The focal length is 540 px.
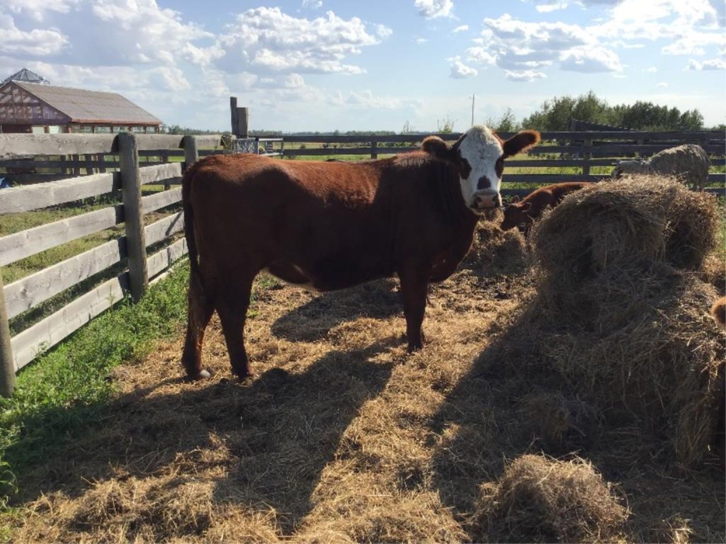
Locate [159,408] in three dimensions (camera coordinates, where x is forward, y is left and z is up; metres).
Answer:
(4.34, 1.64, -1.10)

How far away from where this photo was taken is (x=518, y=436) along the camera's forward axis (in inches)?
153

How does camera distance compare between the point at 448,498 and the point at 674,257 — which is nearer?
the point at 448,498

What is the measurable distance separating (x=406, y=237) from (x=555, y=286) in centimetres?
149

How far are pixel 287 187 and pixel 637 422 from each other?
11.0 ft

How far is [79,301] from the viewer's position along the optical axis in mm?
5500

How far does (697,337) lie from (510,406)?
144 centimetres

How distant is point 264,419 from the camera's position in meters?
4.18

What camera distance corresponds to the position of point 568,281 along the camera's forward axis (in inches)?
200

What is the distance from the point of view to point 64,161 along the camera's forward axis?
15.9 meters

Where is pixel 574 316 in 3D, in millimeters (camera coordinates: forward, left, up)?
(4965, -1940, -408)

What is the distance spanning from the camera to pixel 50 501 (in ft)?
10.6

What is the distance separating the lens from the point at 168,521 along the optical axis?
3000mm

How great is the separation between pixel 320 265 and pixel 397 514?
2513mm

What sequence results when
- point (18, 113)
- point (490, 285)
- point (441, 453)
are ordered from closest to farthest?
point (441, 453) < point (490, 285) < point (18, 113)

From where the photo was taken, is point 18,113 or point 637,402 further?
point 18,113

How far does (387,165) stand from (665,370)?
3204 millimetres

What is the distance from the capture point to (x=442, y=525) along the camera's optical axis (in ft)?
9.82

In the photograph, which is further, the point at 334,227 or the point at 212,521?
the point at 334,227

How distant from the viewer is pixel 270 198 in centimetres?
468

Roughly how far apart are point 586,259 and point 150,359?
4.34m

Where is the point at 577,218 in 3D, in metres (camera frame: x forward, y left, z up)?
(5.20, -2.06, 0.52)

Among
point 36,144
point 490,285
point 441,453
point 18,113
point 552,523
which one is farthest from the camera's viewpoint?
point 18,113
